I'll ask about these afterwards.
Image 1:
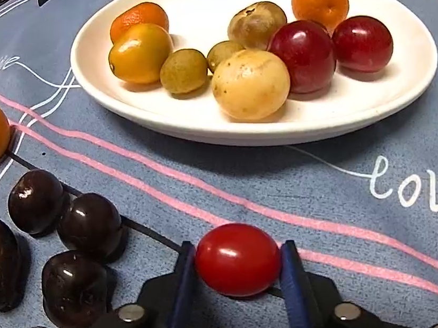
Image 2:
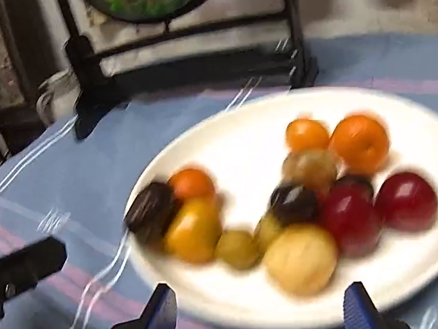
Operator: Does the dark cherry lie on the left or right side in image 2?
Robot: right
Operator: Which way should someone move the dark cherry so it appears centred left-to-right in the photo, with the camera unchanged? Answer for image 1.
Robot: right
